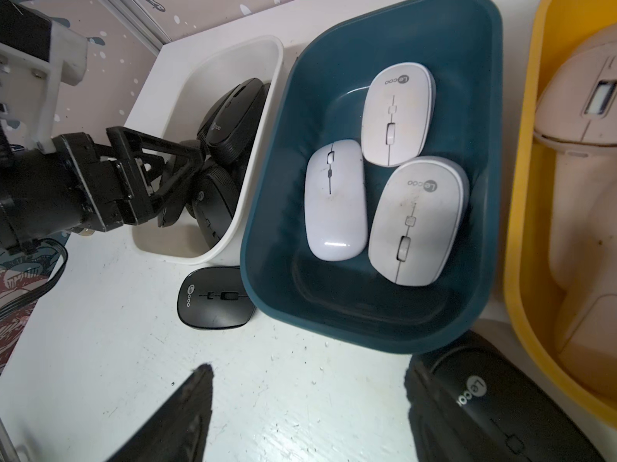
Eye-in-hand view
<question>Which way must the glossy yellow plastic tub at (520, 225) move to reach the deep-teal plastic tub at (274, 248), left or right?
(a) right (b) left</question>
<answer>(b)</answer>
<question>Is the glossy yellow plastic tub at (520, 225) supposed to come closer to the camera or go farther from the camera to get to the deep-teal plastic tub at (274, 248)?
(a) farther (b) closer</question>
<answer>(a)</answer>
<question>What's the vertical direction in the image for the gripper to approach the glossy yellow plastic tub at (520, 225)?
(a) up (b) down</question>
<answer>(a)</answer>
